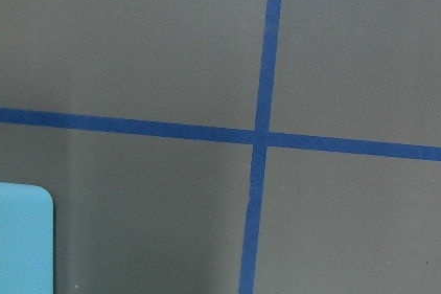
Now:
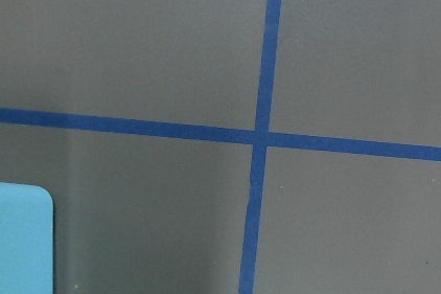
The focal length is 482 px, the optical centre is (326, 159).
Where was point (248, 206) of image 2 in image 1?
[248, 206]
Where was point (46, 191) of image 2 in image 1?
[46, 192]
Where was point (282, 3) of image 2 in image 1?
[282, 3]
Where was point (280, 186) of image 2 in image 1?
[280, 186]
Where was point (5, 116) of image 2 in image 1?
[6, 116]
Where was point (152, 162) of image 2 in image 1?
[152, 162]
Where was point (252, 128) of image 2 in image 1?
[252, 128]
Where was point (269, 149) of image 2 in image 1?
[269, 149]
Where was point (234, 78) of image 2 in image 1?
[234, 79]
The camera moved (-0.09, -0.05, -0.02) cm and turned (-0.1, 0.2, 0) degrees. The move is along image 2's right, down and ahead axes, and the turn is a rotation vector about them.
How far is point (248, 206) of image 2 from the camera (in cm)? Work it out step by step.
Match in image 1: (248, 206)
Lens distortion: small
Without the rotation = (248, 206) rotated by (0.1, -0.2, 0) degrees = (246, 205)
Shift in x = 246 - 248 = -2 px, too small to triangulate
Depth by eye: about 34.1 cm
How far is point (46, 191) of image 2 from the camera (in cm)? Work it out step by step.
Match in image 1: (46, 192)
Lens distortion: small
Without the rotation = (46, 192) rotated by (0.1, -0.2, 0) degrees = (44, 191)
Shift in x = 44 - 46 = -2 px, too small to triangulate
Depth by eye: about 32.4 cm
